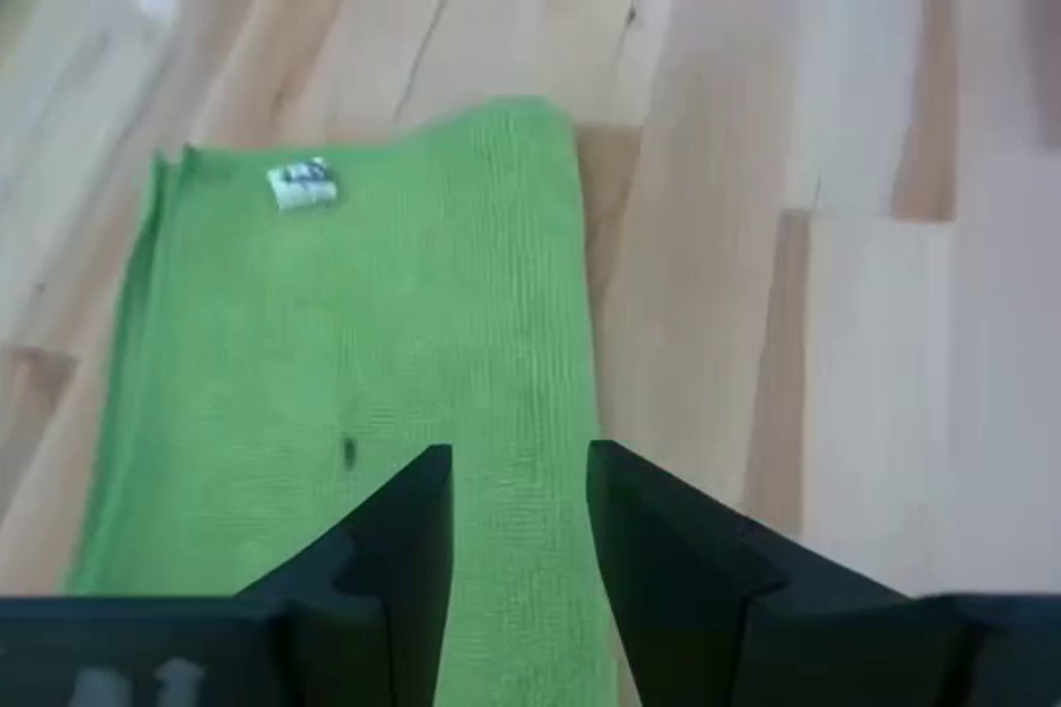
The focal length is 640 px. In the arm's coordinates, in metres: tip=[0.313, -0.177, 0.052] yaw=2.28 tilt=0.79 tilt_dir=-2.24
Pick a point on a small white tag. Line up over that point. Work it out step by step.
Small white tag: at (299, 187)
Where the gripper would land: (541, 524)
Gap right in the image ≈ -0.074 m
Gap up in the image ≈ 0.113 m
Image right, in the arm's axes = (cos(yaw), sin(yaw)) = (cos(2.28), sin(2.28)) = (-0.651, 0.759)
Image up, in the arm's axes = (-sin(yaw), cos(yaw)) = (-0.759, -0.651)
Move = gap right × image right + gap up × image up = -0.074 × (-0.651, 0.759) + 0.113 × (-0.759, -0.651) = (-0.038, -0.130) m
Goal = tip + move = (0.313, -0.177) + (-0.038, -0.130) = (0.275, -0.307) m
Length of the move = √((-0.038)² + (-0.130)²) = 0.135 m
Lined up already (within 0.02 m)? 0.135 ≥ 0.02, so no
